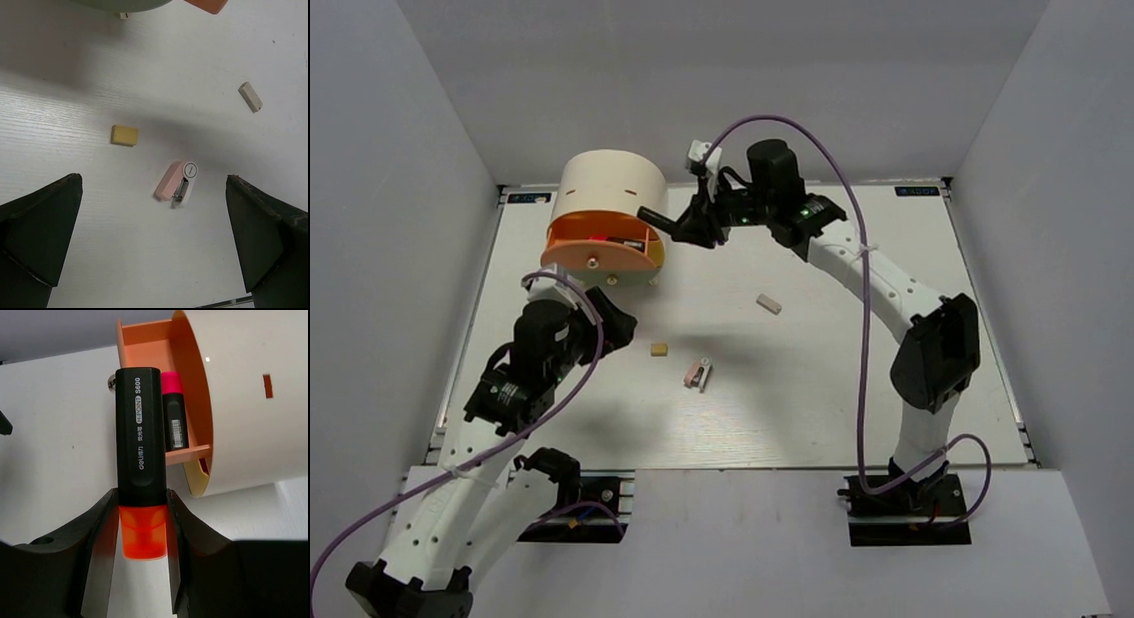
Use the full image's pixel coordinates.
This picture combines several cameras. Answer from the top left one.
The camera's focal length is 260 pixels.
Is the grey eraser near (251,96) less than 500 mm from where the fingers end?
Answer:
yes
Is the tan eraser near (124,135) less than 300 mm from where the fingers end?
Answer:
yes
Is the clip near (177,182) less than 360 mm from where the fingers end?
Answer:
yes
